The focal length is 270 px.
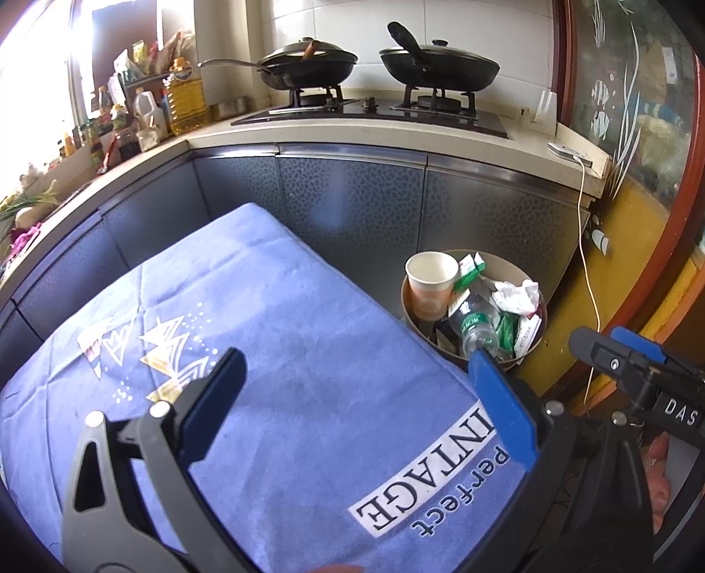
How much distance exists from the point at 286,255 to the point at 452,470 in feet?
1.017

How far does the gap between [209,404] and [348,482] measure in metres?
0.159

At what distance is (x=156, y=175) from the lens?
0.630 metres

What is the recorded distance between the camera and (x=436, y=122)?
48.7cm

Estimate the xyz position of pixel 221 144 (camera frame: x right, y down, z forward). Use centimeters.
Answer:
(-39.4, -39.1, 64.8)

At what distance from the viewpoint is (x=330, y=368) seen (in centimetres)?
23.9

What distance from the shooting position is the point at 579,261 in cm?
46.6

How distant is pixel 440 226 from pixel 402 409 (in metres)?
0.458

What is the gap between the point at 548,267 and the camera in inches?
20.14

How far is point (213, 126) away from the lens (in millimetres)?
781

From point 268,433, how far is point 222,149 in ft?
2.567

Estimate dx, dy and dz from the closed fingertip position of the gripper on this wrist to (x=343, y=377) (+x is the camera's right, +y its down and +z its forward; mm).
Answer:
(-12, 54, 103)

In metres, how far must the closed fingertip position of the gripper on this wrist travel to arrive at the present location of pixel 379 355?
0.122

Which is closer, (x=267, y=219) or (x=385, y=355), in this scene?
(x=385, y=355)

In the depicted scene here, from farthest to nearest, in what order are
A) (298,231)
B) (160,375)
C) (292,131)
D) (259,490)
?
(298,231) → (292,131) → (160,375) → (259,490)

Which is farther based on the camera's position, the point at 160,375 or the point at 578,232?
the point at 578,232

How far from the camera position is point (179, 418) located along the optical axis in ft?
0.210

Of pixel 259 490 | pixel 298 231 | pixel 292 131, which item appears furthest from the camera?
pixel 298 231

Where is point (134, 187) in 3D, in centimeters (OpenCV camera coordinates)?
(-66.4, -27.3, 56.9)

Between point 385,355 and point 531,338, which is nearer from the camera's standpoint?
point 385,355

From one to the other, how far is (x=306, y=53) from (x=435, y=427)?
778 mm

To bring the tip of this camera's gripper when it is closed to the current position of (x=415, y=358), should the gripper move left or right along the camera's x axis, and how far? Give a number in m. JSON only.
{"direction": "right", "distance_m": 0.055}

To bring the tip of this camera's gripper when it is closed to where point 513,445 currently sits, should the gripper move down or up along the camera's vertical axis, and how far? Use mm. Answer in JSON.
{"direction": "down", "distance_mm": 22}

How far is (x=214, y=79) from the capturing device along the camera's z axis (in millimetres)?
857

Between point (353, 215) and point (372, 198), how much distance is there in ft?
0.254

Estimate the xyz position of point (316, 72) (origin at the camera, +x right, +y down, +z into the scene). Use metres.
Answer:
(-0.115, -0.588, 0.602)

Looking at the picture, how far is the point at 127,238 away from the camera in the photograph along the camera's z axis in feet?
1.942
